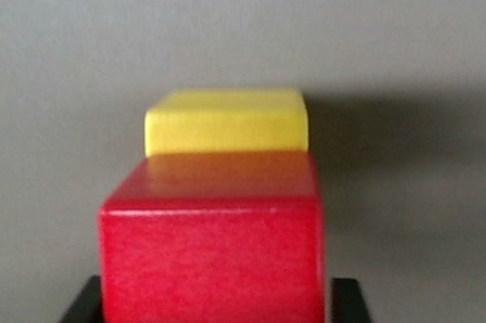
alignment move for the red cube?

left: 0.000 m and up: 0.032 m

